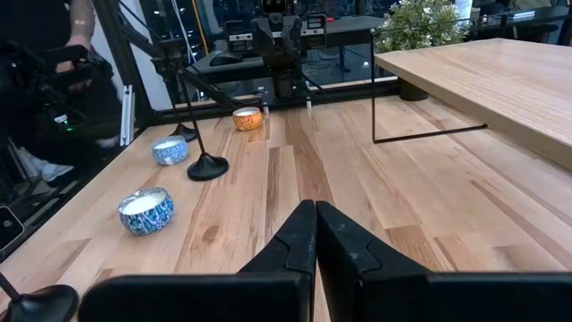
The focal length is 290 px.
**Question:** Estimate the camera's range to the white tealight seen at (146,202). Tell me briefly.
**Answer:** Around 0.357 m.

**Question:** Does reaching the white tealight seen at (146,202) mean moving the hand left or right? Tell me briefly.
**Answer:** For the white tealight seen at (146,202), it's left.

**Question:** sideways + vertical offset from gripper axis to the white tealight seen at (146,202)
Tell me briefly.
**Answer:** It's 0.192 m to the left and 0.118 m down.

